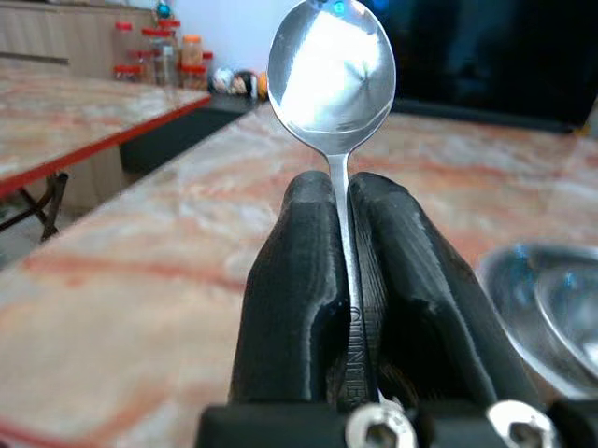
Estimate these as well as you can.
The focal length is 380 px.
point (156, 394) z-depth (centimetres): 19.1
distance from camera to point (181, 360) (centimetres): 21.0
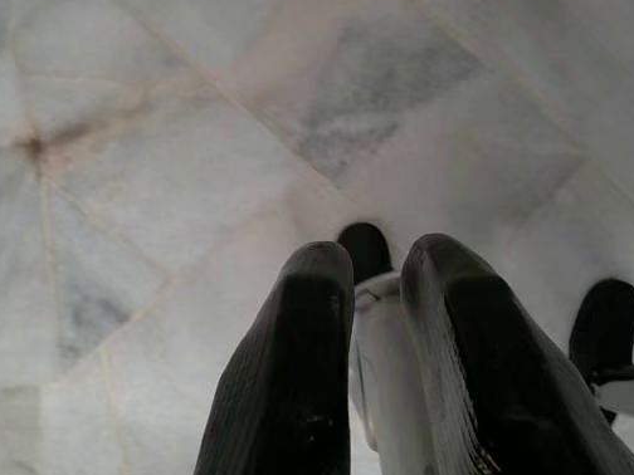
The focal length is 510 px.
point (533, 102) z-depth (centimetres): 62.6
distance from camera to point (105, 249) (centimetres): 67.9
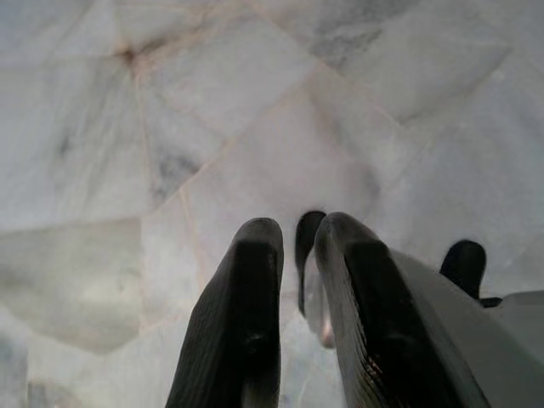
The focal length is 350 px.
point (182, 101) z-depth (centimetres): 65.5
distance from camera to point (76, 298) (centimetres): 65.8
